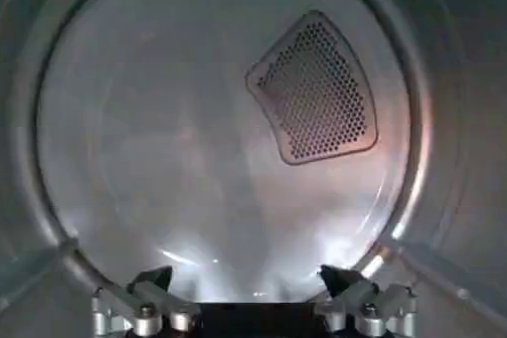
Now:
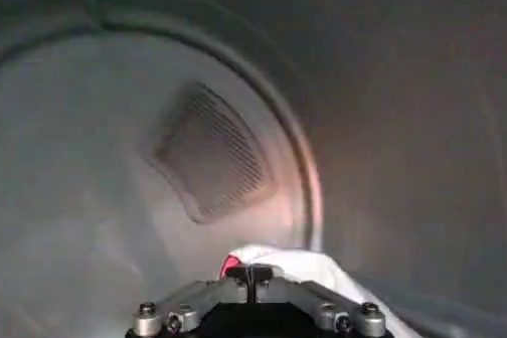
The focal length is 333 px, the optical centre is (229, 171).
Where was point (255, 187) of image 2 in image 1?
[354, 137]
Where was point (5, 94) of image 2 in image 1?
out of view
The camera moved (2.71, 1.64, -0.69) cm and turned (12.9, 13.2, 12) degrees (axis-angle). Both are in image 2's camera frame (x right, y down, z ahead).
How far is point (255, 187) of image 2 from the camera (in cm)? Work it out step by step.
Same point in image 1: (354, 137)
Lens distortion: small
With the camera's turn undone = (354, 137) rotated by (-12.9, -13.2, -12) degrees = (271, 196)
Shift in x = 271 − 255 = 16 px
Pixels from centre = 271 − 229 = 42 px
Depth = (focal length × move right − pixels from centre × move ahead) ÷ shift = (333 × 2.71 − 42 × (-0.69)) ÷ 16 = (902.43 − (-28.98)) ÷ 16 = 931.41 ÷ 16 = 58.2 cm
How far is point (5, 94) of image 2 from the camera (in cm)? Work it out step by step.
Same point in image 1: out of view, so can't triangulate
Depth ≈ 46.3 cm
